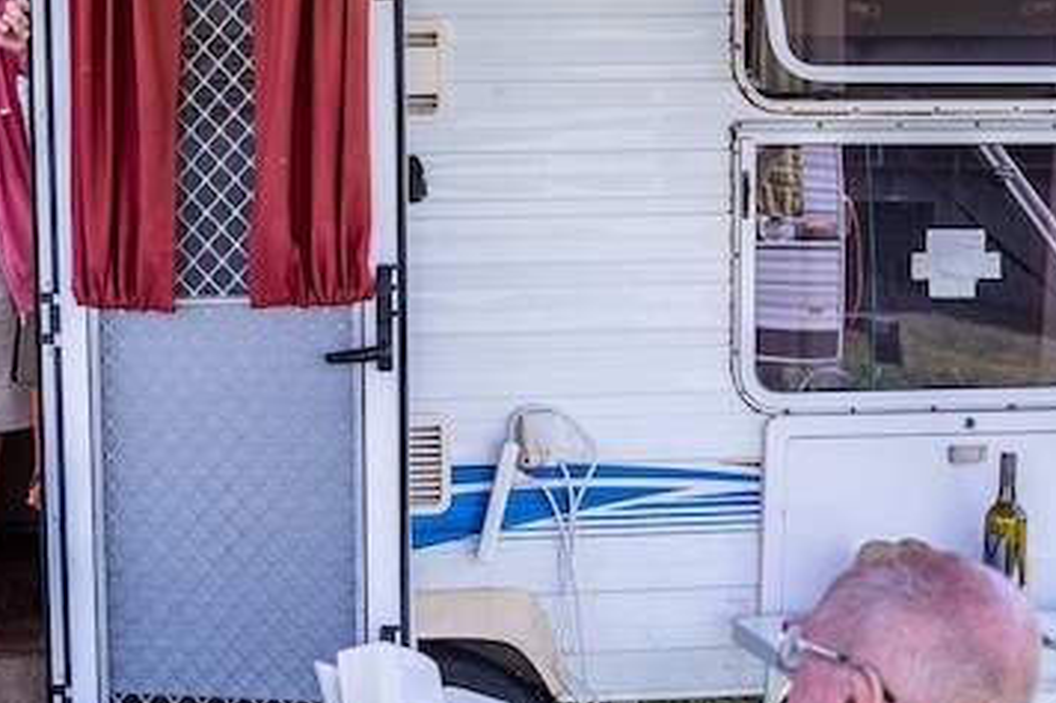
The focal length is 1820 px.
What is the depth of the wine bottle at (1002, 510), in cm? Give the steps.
Opposite edges: (1007, 450), (1007, 579)
Actual size ≈ 29.1 cm
Size in the image = 579 - 450 = 129 px
Depth = focal length · actual size / size in the image = 1820 · 29.1 / 129 = 410.6 cm
